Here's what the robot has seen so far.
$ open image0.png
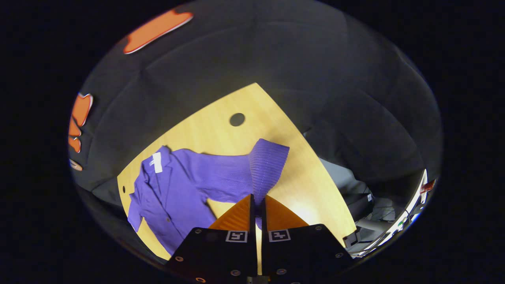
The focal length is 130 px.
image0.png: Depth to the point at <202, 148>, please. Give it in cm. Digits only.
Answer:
39.1
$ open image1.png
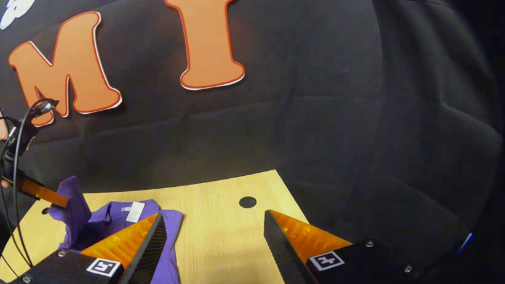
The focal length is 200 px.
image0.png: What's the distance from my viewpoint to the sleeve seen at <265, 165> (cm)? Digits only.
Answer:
14.8
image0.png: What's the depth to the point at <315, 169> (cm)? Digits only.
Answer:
29.6
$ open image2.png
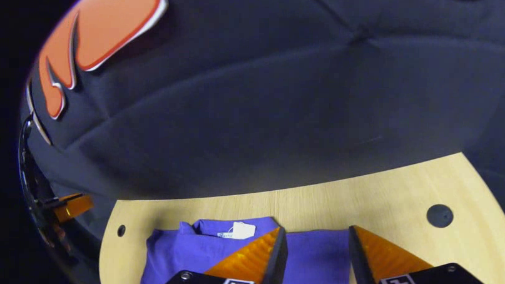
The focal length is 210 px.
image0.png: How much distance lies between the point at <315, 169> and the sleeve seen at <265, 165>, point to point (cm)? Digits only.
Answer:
21.3
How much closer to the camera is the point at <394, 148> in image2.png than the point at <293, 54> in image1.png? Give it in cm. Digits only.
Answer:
22.4
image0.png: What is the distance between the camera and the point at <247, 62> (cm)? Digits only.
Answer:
31.4
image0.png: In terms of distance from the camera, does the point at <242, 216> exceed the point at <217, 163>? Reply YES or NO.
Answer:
NO
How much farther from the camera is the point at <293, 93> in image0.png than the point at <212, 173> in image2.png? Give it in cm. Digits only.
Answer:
17.0
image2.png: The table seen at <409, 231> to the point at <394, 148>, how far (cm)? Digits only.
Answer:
15.6
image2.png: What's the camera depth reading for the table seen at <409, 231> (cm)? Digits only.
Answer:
20.8
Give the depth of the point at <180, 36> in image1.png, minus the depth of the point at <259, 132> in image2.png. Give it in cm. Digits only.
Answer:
11.7
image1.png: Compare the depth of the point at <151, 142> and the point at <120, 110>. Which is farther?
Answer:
point at <151, 142>
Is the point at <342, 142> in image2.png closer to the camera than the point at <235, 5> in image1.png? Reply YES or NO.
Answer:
YES
